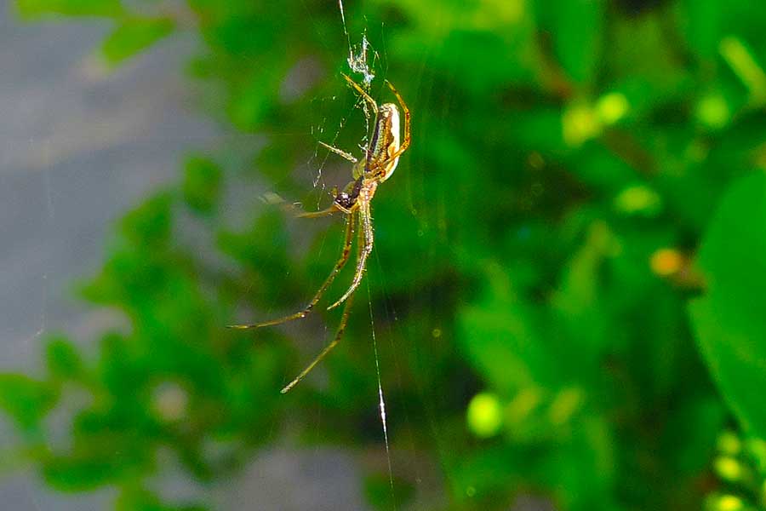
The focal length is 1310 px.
### Tell me if the surface at column 556, row 405 is beyond 0.04 m from the camera.
[A] No [B] Yes
B

### quick check: the spider located at column 355, row 209 or the surface at column 387, row 407 closer to cam?
[A] the spider located at column 355, row 209 [B] the surface at column 387, row 407
A

### Distance, the spider located at column 355, row 209 to the surface at column 243, row 425?
0.025 m

### How far back from the lens is the surface at column 243, row 425?
[A] 0.108 m [B] 0.234 m
A

### Work out how far the surface at column 387, row 407 is from the surface at column 556, row 405.
[A] 0.028 m [B] 0.014 m [C] 0.110 m [D] 0.055 m
A

